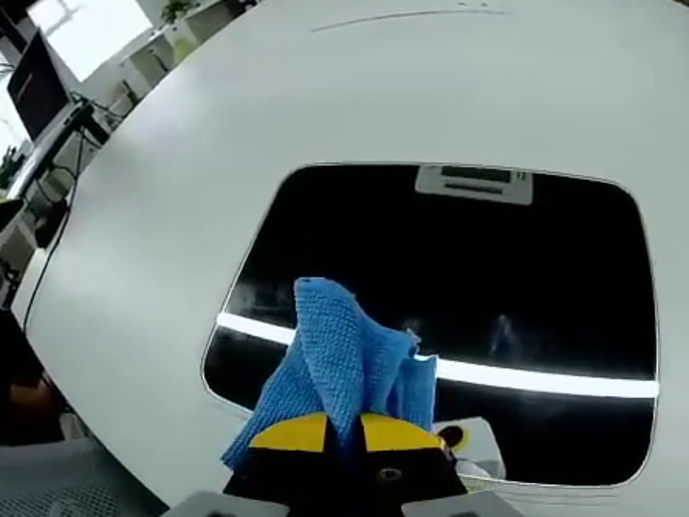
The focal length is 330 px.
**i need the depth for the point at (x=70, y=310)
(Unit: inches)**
10 inches.

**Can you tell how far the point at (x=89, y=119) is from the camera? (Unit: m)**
0.63 metres.

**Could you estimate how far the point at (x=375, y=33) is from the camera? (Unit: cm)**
35 centimetres.

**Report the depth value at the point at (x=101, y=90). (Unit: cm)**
330 centimetres.

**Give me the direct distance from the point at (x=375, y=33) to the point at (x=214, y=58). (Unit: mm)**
369 millimetres.

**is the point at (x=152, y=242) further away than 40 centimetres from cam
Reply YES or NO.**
NO.

